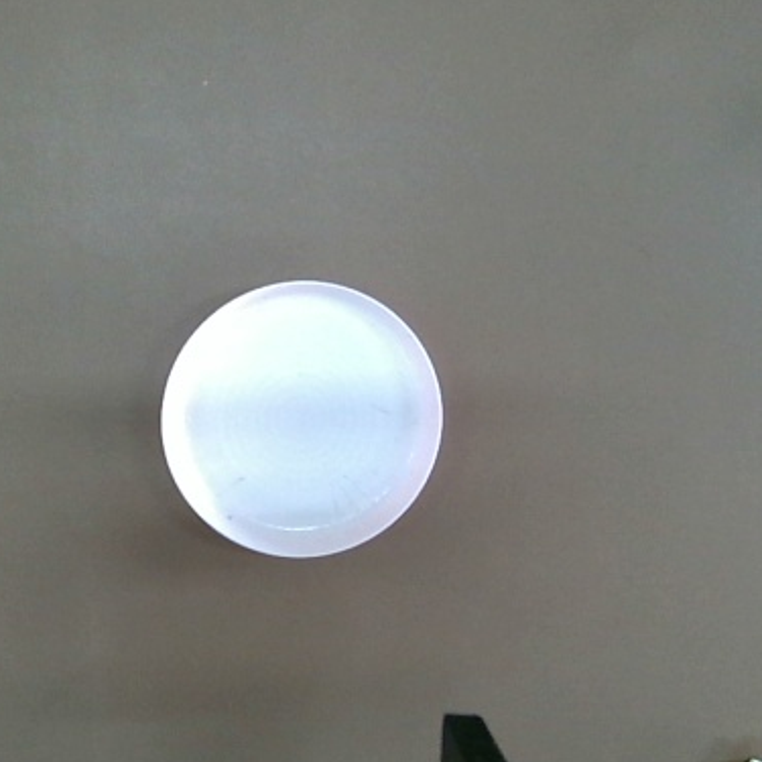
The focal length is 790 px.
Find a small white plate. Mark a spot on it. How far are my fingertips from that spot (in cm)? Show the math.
Where the fingertips would meet: at (217, 732), depth: about 16.4 cm
Small white plate: at (301, 421), depth: about 53.3 cm
Ahead = object depth - fingertip depth = 53.3 - 16.4 = 36.9 cm
Right of the fingertips: about 3.3 cm
Down from the fingertips: about -7.6 cm
Straight-line distance = sqrt(ahead^2 + right^2 + down^2) = sqrt(36.9^2 + 3.3^2 + (-7.6)^2) = 37.8 cm
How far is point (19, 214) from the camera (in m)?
0.496
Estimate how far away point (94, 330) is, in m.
0.514
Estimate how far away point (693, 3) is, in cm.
48.9
